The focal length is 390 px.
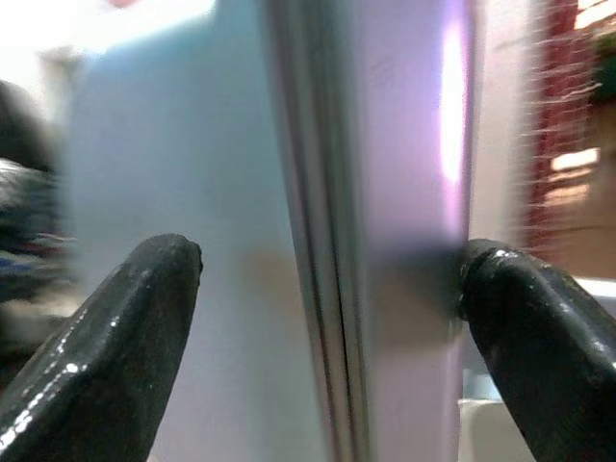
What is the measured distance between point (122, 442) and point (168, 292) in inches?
1.01

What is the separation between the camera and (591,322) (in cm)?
6.1

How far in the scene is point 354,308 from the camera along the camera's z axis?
0.089 meters

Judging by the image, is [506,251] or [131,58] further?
[131,58]

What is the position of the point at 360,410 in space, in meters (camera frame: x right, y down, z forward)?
(0.014, 0.047, 0.101)

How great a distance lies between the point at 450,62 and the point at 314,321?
2.63 inches

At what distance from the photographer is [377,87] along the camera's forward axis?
0.077 meters

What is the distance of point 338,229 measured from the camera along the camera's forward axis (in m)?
0.084

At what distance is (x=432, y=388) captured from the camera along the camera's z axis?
104 mm

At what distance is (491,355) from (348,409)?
39 mm

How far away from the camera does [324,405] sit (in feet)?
0.347

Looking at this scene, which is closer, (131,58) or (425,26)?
(425,26)

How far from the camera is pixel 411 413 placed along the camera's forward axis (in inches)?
4.16

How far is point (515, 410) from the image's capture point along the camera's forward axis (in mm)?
77

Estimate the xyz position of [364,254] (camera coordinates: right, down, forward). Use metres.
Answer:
(0.013, 0.005, 0.084)

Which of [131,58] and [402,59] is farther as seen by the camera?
[131,58]

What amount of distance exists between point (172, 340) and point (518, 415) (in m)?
0.071

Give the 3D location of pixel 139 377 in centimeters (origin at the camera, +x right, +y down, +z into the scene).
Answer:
(-2.8, 2.5, 6.5)

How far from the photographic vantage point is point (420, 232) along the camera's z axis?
86 millimetres

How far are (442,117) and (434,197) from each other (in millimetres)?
17
